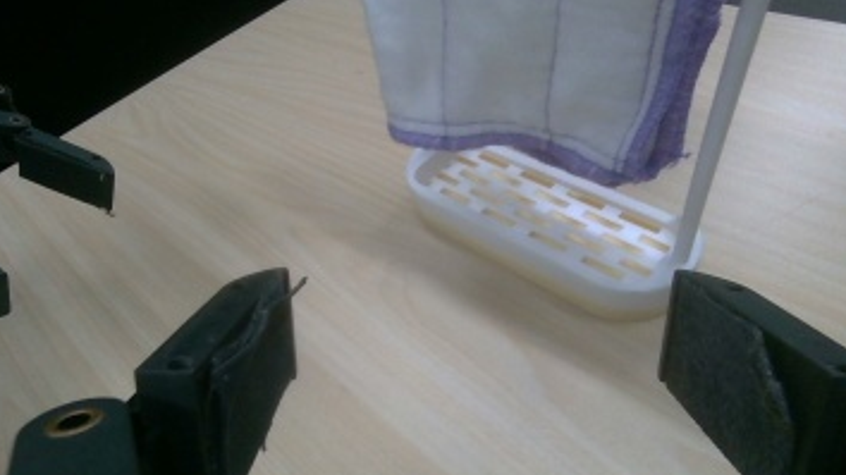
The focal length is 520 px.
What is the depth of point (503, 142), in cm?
21.6
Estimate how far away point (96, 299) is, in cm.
31.6
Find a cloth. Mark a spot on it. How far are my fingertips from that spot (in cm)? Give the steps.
Where the fingertips would meet: at (470, 292), depth ≈ 11.2 cm
Cloth: at (543, 65), depth ≈ 18.2 cm
Forward = object depth − fingertip depth = 18.2 − 11.2 = 7.0 cm
Right of the fingertips ≈ 3.1 cm
Down from the fingertips ≈ -7.6 cm
Straight-line distance = √(forward² + right² + down²) = √(7.0² + 3.1² + (-7.6)²) = 10.8 cm
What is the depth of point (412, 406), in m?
0.236
